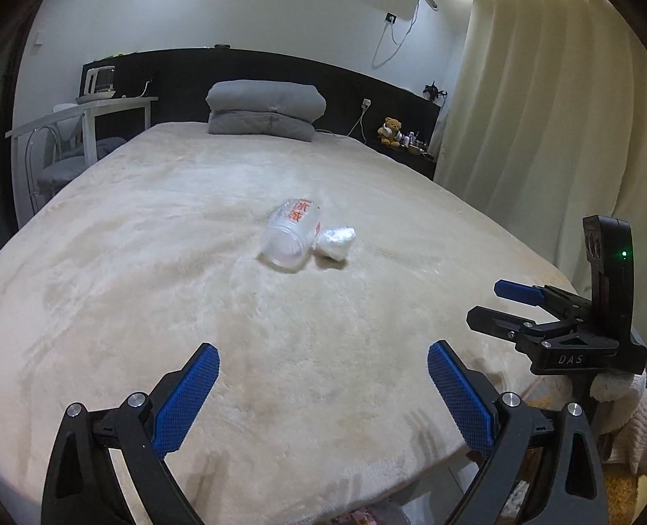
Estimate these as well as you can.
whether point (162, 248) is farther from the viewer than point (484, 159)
Nope.
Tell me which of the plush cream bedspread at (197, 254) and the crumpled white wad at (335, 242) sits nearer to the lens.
The plush cream bedspread.
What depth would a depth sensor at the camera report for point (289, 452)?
Roughly 16.3 cm.
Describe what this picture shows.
A bedroom with a large bed covered in a plush cream spread, on which a clear plastic container and a crumpled white wad lie, with black and blue gripper fingers in the foreground.
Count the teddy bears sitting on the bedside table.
There is one teddy bear on the bedside table.
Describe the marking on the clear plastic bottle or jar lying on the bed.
Red-orange printed characters
